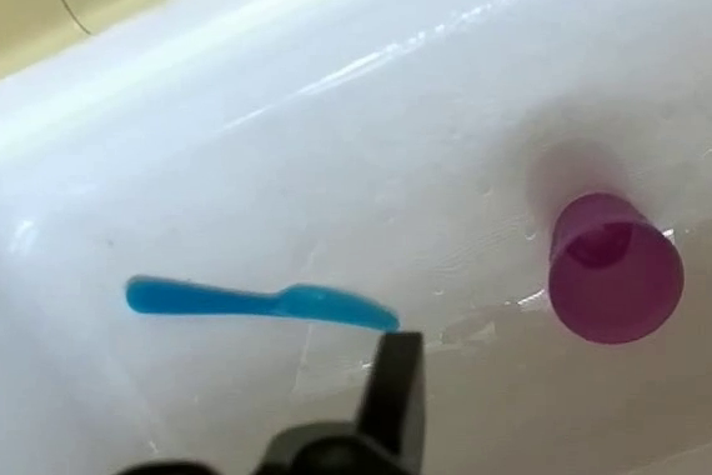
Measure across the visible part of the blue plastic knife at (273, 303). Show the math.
True size: about 17.3 cm
Edge pixels: (125, 291), (395, 313)
Size in pixels = sqrt((395 - 125)^2 + (313 - 291)^2) = 271 px
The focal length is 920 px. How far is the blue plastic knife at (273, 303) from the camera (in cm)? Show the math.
Depth = focal length * true size / size in pixels = 920 * 17.3 / 271 = 58.7 cm
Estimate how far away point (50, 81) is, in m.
0.383
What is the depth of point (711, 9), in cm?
54.3
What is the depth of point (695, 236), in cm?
60.1
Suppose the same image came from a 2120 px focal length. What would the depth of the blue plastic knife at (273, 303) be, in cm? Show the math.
Depth = focal length * true size / size in pixels = 2120 * 17.3 / 271 = 135.3 cm
